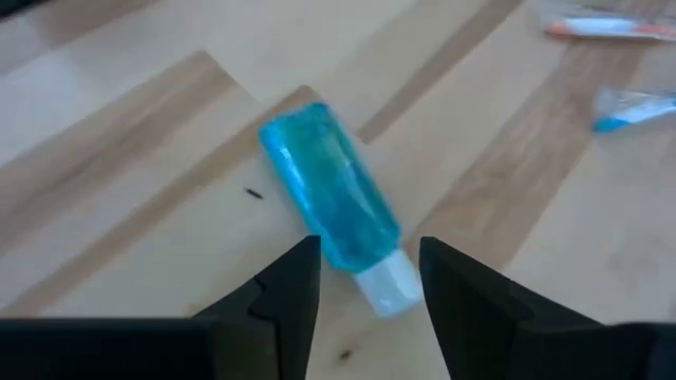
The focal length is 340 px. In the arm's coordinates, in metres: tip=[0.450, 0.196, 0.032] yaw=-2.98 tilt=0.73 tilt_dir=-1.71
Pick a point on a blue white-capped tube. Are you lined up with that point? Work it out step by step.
Blue white-capped tube: at (625, 107)
Where the gripper would land if it went straight down: (348, 259)
Offset right in the image ≈ 0.185 m
Offset up in the image ≈ 0.103 m
Image right, in the arm's axes = (cos(yaw), sin(yaw)) = (cos(-2.98), sin(-2.98)) = (-0.987, -0.161)
Image up, in the arm's axes = (-sin(yaw), cos(yaw)) = (0.161, -0.987)
Move = offset right × image right + offset up × image up = 0.185 × (-0.987, -0.161) + 0.103 × (0.161, -0.987) = (-0.166, -0.131) m
Goal = tip + move = (0.450, 0.196) + (-0.166, -0.131) = (0.284, 0.065) m
Length of the move = √((-0.166)² + (-0.131)²) = 0.211 m
Lined up (within 0.02 m)? 0.211 ≥ 0.02, so no
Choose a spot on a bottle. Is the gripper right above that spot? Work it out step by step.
Bottle: at (336, 196)
Where the gripper would land if it went straight down: (348, 259)
Offset right in the image ≈ -0.005 m
Offset up in the image ≈ 0.024 m
Image right, in the arm's axes = (cos(yaw), sin(yaw)) = (cos(-2.98), sin(-2.98)) = (-0.987, -0.161)
Image up, in the arm's axes = (-sin(yaw), cos(yaw)) = (0.161, -0.987)
Move = offset right × image right + offset up × image up = -0.005 × (-0.987, -0.161) + 0.024 × (0.161, -0.987) = (0.009, -0.023) m
Goal = tip + move = (0.450, 0.196) + (0.009, -0.023) = (0.459, 0.173) m
Length of the move = √(0.009² + (-0.023)²) = 0.025 m
Lined up (within 0.02 m)? 0.025 ≥ 0.02, so no
